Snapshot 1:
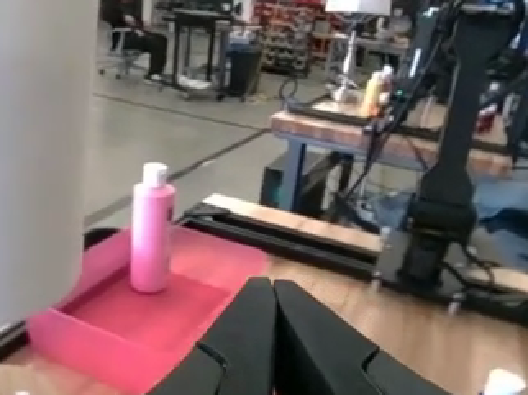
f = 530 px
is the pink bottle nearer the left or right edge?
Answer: Left
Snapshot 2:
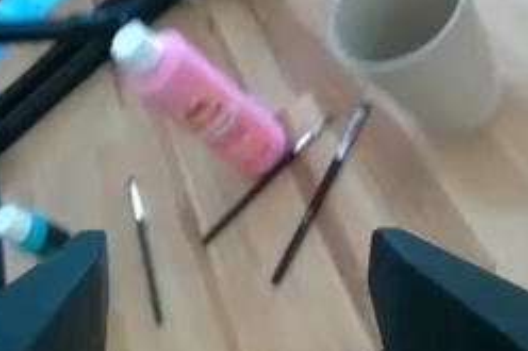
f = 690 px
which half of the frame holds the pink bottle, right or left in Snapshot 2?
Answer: Left
